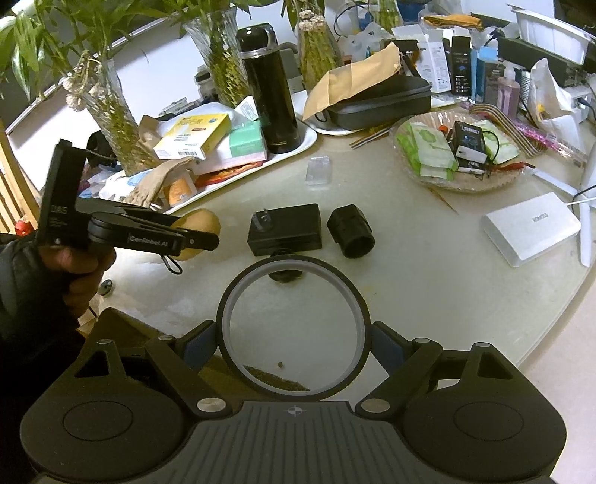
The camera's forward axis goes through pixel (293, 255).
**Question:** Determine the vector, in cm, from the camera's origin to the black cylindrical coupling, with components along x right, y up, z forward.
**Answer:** (6.1, 2.9, 28.7)

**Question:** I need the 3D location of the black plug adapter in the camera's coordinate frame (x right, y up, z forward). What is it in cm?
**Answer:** (-1.0, 3.4, 32.1)

